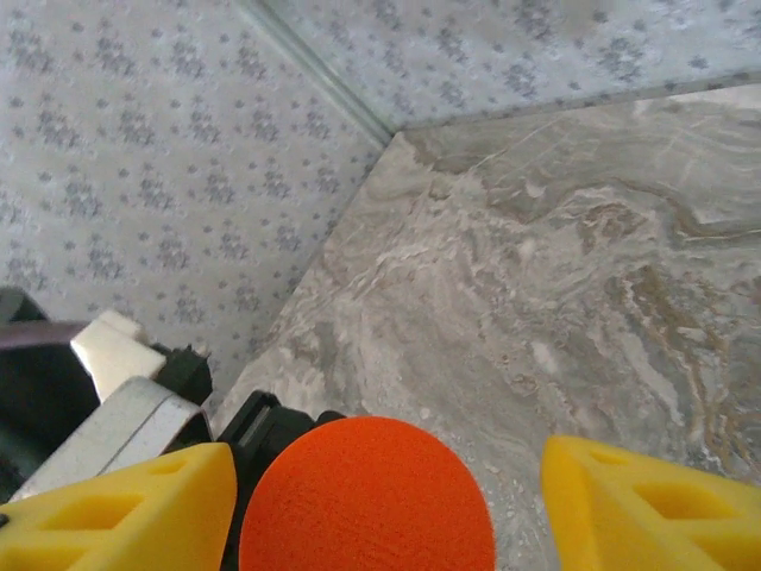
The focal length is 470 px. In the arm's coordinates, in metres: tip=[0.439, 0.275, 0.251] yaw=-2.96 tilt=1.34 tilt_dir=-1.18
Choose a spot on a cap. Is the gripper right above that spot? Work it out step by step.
Cap: pixel (368, 493)
Spot straight below the gripper: (410, 474)
Error right in the image ~ -0.008 m
Error up in the image ~ -0.004 m
Image right, in the arm's axes = (cos(yaw), sin(yaw)) = (cos(-2.96), sin(-2.96)) = (-0.984, -0.181)
Image up, in the arm's axes = (-sin(yaw), cos(yaw)) = (0.181, -0.984)
Move = error right * image right + error up * image up = -0.008 * (-0.984, -0.181) + (-0.004) * (0.181, -0.984) = (0.007, 0.005) m
New position = tip + move = (0.439, 0.275) + (0.007, 0.005) = (0.446, 0.280) m
Distance to move = sqrt(0.007**2 + 0.005**2) = 0.009 m
Lined up (within 0.02 m)? 0.009 < 0.02, so yes
